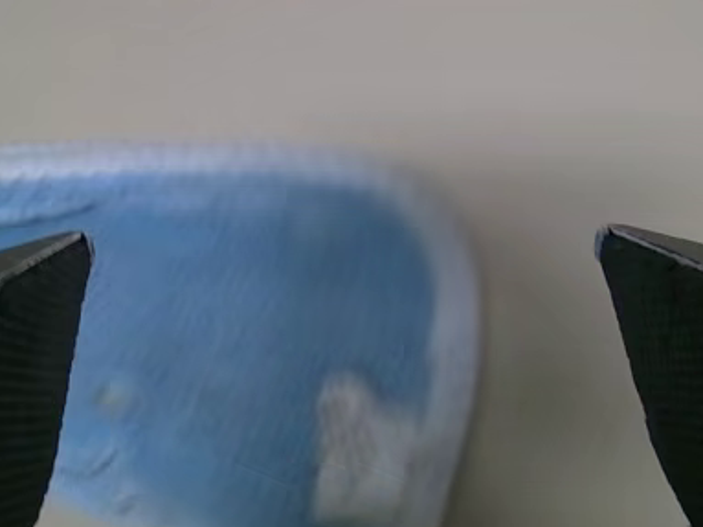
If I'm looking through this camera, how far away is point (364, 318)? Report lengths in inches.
6.8 in

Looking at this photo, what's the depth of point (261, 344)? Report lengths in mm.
173 mm

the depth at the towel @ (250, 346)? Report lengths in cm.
17.3 cm

